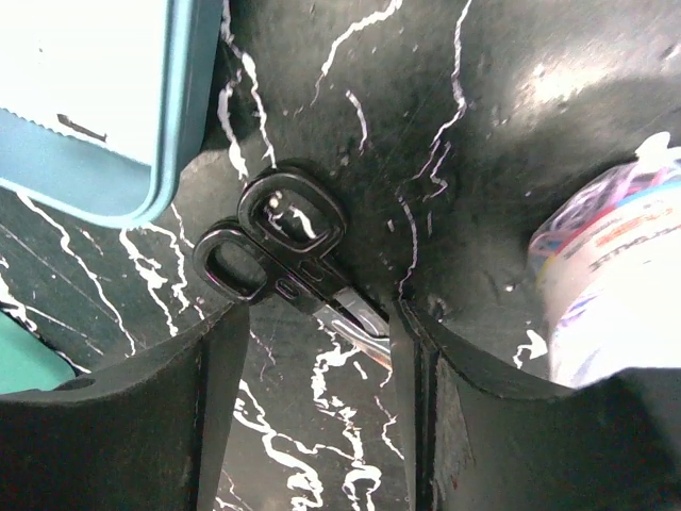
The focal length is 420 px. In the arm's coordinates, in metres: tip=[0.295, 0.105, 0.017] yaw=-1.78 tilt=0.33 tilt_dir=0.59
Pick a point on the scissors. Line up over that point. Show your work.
Scissors: pixel (299, 270)
Spot straight below the gripper: (319, 302)
Offset right in the picture ≈ -0.007 m
Offset up in the picture ≈ 0.014 m
Picture right, in the arm's axes = (cos(yaw), sin(yaw)) = (cos(-1.78), sin(-1.78)) = (-0.208, -0.978)
Picture up, in the arm's axes = (-sin(yaw), cos(yaw)) = (0.978, -0.208)
Move = offset right * picture right + offset up * picture up = -0.007 * (-0.208, -0.978) + 0.014 * (0.978, -0.208) = (0.015, 0.004) m
Goal = tip + move = (0.295, 0.105) + (0.015, 0.004) = (0.310, 0.109) m
Distance to move = sqrt(0.015^2 + 0.004^2) = 0.016 m
Lined up before the move (within 0.02 m)? 0.016 < 0.02, so yes
